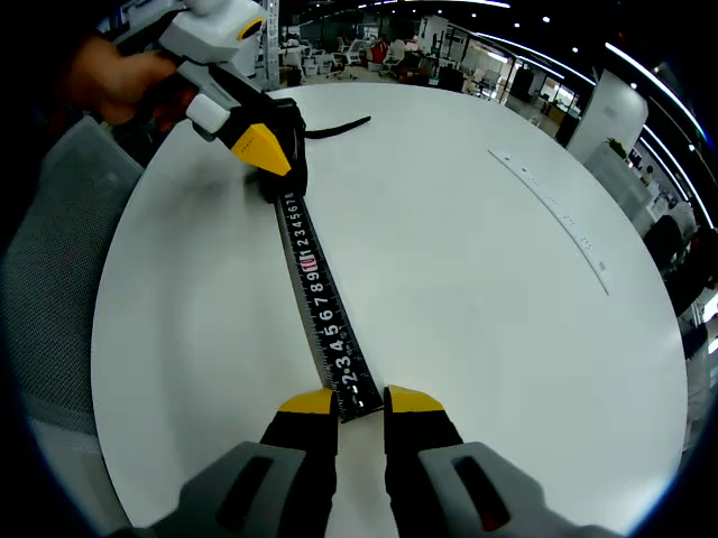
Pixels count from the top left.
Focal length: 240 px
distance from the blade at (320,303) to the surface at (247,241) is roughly 9.0 cm
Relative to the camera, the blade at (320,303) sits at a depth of 13.7 cm.
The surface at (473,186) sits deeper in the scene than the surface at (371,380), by 13.6 cm.
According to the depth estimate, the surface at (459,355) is 14.1 cm from the camera.
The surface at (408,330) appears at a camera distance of 14.8 cm.
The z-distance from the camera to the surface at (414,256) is 18.1 cm.
